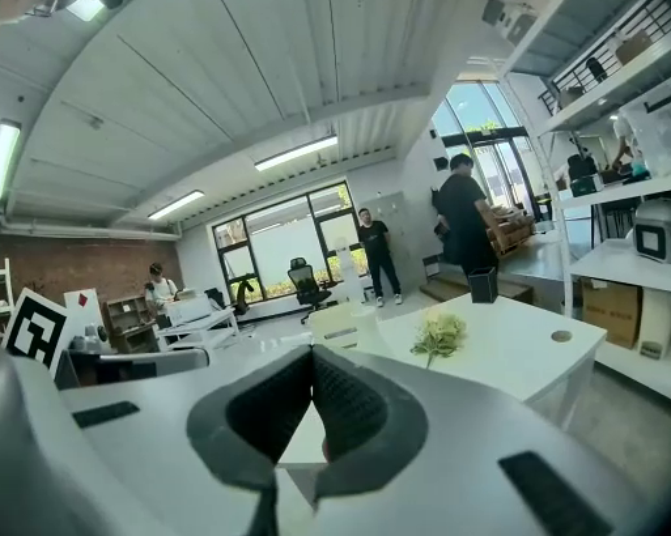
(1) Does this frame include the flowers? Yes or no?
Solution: Yes.
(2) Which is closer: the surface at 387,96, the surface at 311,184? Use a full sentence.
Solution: In this photo, of the surface at 387,96 and the surface at 311,184, the one closer to the camera is the surface at 387,96.
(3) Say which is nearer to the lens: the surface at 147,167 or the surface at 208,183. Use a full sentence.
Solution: Looking at the surface at 147,167 and the surface at 208,183, the camera sits closer to the surface at 147,167.
